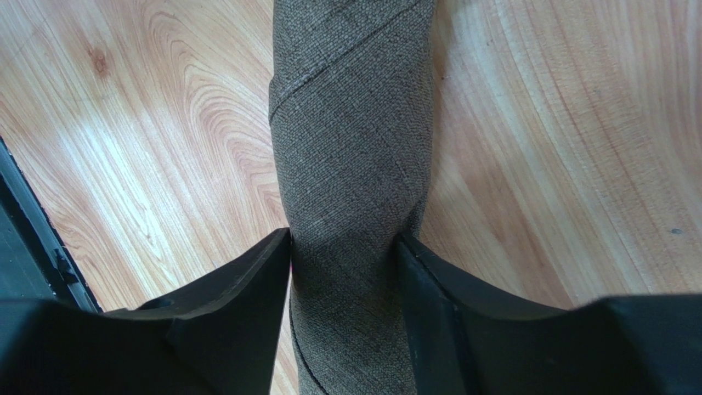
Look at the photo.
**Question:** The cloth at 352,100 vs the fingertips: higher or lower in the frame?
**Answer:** higher

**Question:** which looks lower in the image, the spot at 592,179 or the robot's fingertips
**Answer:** the robot's fingertips

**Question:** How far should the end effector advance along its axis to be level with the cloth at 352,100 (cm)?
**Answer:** 1.8 centimetres

